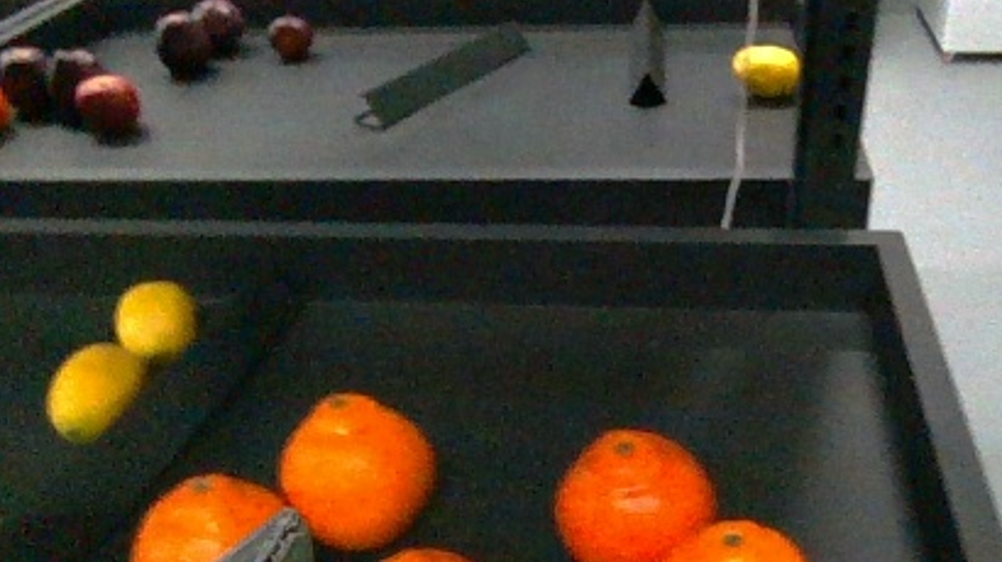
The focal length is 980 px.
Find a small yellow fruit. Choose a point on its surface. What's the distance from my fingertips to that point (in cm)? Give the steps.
Where the fingertips would meet: at (707, 553), depth ≈ 10.0 cm
Small yellow fruit: at (96, 384), depth ≈ 75.3 cm
Forward = object depth - fingertip depth = 75.3 - 10.0 = 65.3 cm
Right of the fingertips ≈ -42.4 cm
Down from the fingertips ≈ 1.7 cm
Total distance = sqrt(forward^2 + right^2 + down^2) = sqrt(65.3^2 + (-42.4)^2 + 1.7^2) = 77.9 cm
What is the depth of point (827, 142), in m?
0.894
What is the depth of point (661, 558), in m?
0.563
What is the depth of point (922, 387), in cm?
69.7
